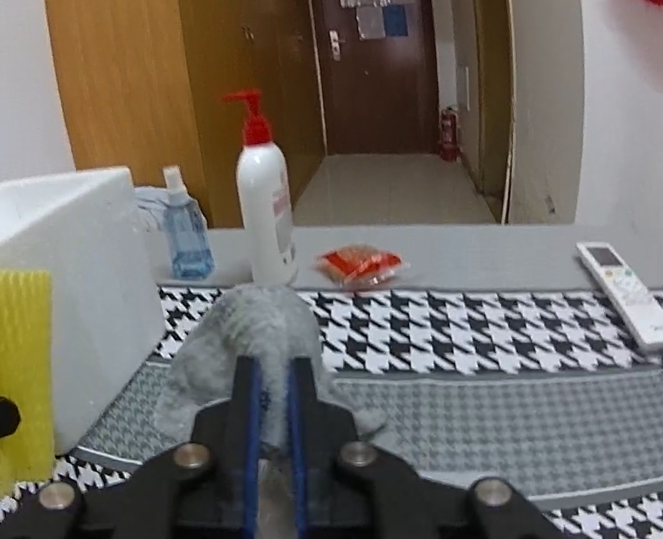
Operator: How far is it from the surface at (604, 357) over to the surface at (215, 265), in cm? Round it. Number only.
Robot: 43
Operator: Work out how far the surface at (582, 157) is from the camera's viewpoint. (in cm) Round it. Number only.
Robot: 117
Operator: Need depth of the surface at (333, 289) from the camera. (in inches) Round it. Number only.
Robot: 18
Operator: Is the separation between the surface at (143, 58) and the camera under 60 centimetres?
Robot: No.
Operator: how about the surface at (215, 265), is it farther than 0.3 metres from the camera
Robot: Yes.
